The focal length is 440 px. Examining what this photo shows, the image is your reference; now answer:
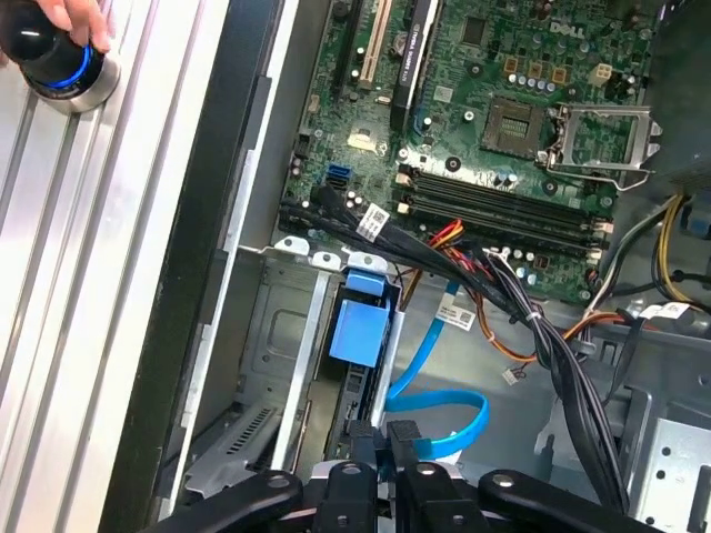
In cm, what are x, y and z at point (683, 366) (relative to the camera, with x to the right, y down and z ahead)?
(16.9, 4.9, 22.2)

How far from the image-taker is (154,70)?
0.365m

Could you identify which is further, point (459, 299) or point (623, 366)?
point (459, 299)

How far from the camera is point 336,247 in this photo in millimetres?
339

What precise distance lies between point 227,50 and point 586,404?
0.245 meters

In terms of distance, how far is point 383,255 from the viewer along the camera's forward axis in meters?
0.273

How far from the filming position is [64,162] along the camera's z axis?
0.367 m

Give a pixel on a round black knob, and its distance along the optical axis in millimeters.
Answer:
[49,62], 322 millimeters

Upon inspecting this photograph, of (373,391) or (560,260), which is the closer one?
(373,391)

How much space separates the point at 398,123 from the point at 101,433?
0.340 meters

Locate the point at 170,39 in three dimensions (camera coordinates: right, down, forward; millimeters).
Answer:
(-152, -194, 365)

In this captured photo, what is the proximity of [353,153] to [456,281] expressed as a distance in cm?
13.0

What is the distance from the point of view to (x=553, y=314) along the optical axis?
340 millimetres

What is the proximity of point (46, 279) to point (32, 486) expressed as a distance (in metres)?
0.173

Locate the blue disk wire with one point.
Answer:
(447,398)

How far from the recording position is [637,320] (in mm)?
258

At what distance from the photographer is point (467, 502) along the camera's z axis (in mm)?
94

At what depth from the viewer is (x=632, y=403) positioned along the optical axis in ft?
1.051

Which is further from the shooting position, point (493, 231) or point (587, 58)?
point (587, 58)
